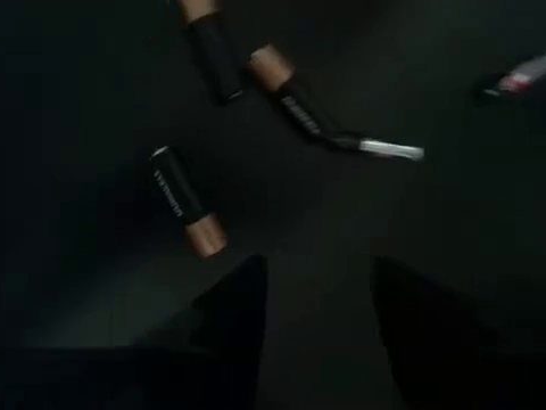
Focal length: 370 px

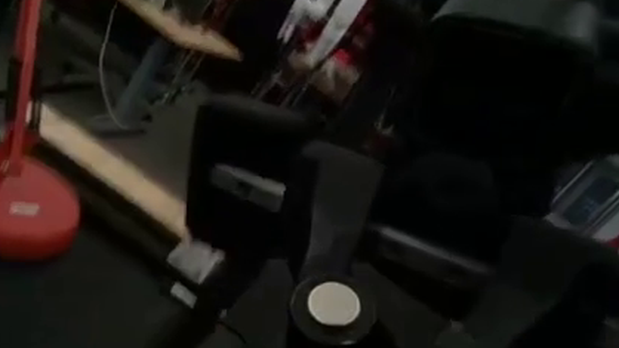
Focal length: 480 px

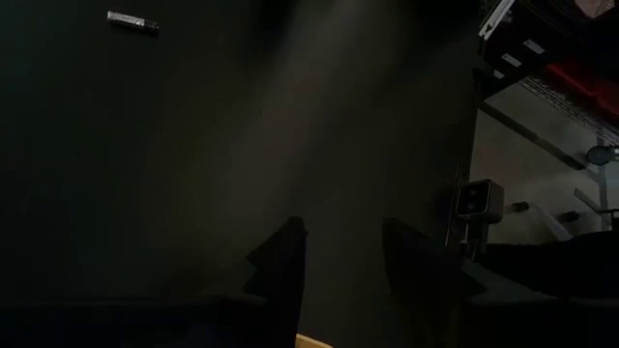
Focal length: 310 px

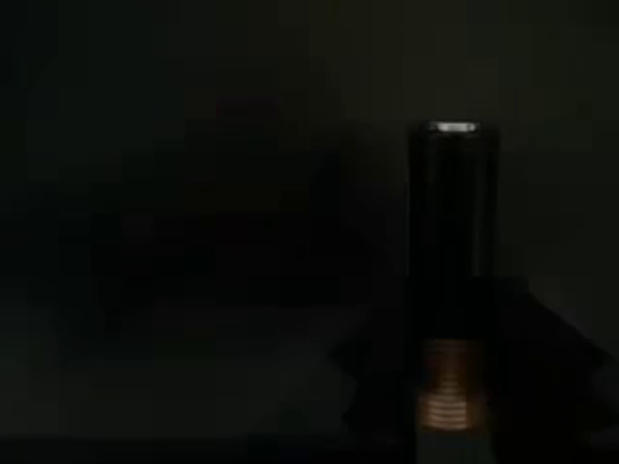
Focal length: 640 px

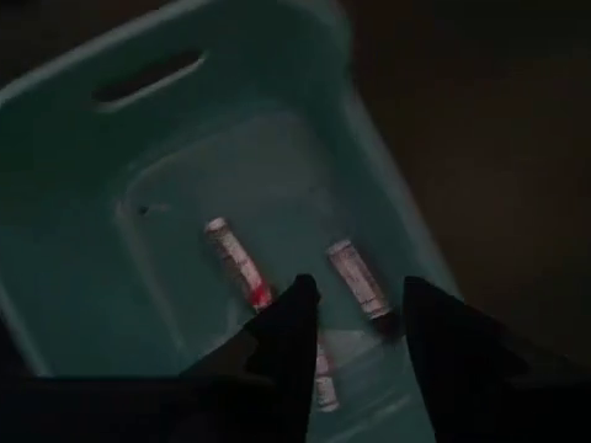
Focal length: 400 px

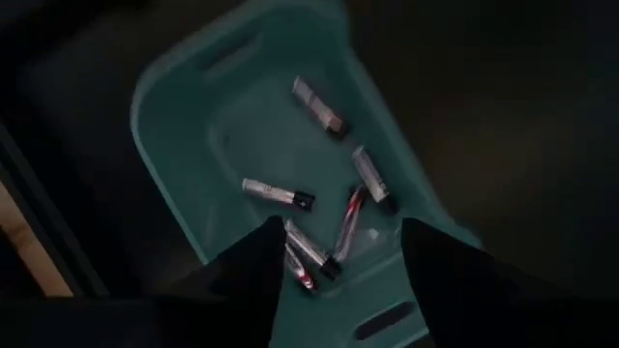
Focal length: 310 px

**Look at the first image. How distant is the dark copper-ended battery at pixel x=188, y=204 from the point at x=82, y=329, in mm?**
About 74 mm apart.

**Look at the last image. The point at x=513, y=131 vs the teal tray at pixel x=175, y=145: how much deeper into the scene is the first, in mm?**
Something like 32 mm.

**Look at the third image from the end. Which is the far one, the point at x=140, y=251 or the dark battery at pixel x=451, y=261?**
Farther: the point at x=140, y=251

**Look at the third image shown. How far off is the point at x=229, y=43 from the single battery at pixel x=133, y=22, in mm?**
~95 mm

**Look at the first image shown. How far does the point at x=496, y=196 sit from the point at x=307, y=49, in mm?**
Straight line: 136 mm.

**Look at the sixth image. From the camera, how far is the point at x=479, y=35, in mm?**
183 mm from the camera.

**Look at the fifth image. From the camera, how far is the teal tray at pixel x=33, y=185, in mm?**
The teal tray at pixel x=33, y=185 sits about 115 mm away.

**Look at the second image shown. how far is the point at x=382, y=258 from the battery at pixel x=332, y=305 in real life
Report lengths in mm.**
About 67 mm.

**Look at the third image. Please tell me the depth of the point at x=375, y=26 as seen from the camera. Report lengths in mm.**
440 mm from the camera.

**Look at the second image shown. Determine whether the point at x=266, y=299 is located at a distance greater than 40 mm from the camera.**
Yes.

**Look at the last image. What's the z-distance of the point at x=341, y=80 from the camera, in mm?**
161 mm or so.

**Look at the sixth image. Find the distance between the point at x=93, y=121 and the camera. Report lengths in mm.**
Roughly 194 mm from the viewpoint.

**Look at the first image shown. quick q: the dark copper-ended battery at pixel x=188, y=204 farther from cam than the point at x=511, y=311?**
No.

